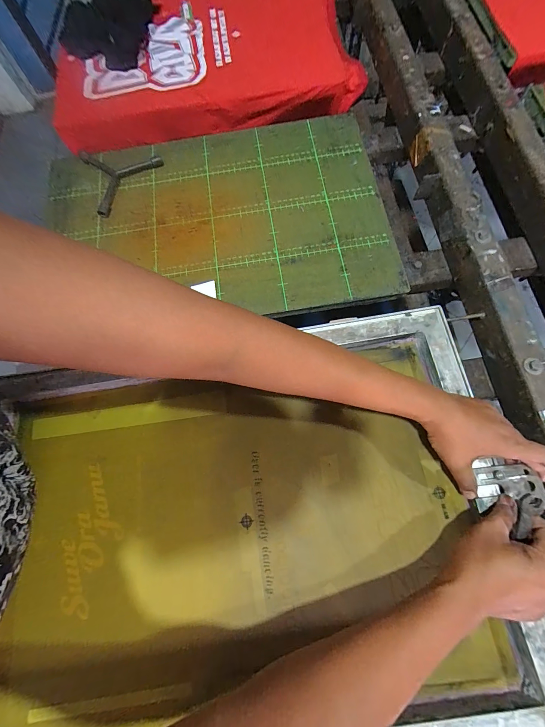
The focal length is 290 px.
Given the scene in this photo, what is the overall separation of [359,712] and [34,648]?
0.368 metres

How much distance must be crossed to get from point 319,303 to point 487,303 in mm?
234

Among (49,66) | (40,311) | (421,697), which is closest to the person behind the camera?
(40,311)

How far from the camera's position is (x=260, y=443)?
40.0 cm

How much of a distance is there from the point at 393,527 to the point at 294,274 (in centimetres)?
38.3

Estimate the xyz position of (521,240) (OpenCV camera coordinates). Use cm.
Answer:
(41.3, -20.5, 48.6)

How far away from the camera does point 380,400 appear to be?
0.309 meters

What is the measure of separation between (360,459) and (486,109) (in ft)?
2.129

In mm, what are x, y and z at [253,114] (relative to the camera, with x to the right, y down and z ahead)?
(-39, -520, 612)

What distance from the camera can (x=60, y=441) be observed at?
1.360ft

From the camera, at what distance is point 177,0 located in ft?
2.197

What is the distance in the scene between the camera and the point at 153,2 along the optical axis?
0.699 metres

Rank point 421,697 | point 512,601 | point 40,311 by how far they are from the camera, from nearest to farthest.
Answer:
point 40,311
point 512,601
point 421,697

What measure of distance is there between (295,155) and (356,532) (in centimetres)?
61.8

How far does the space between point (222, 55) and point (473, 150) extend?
1.857 feet

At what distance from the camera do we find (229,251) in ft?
1.605

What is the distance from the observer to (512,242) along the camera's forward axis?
1.607 ft

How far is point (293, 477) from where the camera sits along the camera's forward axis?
38.7 centimetres

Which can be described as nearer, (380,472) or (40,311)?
(40,311)

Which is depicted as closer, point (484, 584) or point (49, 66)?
point (484, 584)

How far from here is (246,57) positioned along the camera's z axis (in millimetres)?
720

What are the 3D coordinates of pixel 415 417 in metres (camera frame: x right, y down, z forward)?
(0.157, 0.059, 0.322)

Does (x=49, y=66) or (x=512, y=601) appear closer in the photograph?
(x=512, y=601)
